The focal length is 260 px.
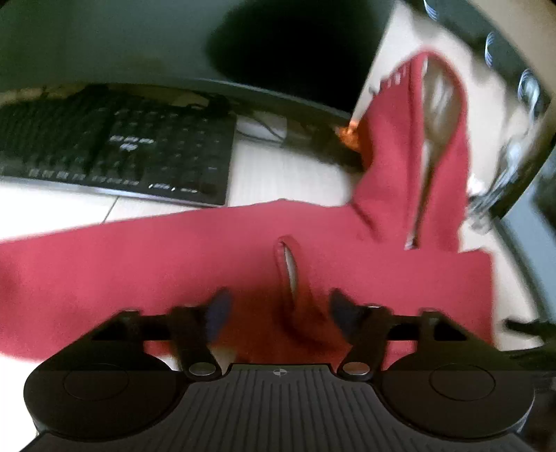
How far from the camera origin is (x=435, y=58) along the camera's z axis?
0.21 meters

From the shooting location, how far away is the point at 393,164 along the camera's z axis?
0.815 feet

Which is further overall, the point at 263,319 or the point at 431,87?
the point at 431,87

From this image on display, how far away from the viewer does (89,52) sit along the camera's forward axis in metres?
0.19

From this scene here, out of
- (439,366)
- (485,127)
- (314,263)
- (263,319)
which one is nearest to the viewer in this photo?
(439,366)

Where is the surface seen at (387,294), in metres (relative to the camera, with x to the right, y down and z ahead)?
(0.101, 0.063, 0.224)

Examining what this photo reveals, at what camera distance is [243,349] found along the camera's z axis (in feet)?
0.57

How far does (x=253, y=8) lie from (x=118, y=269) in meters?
0.26

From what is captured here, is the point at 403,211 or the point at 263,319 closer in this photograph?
the point at 263,319

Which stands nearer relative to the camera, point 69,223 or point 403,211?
point 69,223

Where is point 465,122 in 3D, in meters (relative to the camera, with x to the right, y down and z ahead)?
(0.230, -0.127, 0.243)

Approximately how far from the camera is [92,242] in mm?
172

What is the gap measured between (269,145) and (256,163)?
58mm

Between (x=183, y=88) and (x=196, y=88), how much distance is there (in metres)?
0.01

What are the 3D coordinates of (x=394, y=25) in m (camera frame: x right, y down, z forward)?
(0.175, -0.301, 0.279)

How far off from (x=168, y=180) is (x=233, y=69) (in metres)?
0.13

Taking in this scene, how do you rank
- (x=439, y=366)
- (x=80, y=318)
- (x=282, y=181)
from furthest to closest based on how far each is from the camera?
(x=282, y=181) > (x=80, y=318) > (x=439, y=366)

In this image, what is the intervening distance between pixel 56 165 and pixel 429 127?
0.44 meters

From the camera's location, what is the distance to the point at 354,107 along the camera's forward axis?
27.1cm

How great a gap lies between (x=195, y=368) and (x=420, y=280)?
0.25 meters

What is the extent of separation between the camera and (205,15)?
190 millimetres

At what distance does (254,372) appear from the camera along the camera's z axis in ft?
0.20

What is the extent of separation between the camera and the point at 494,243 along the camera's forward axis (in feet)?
1.41
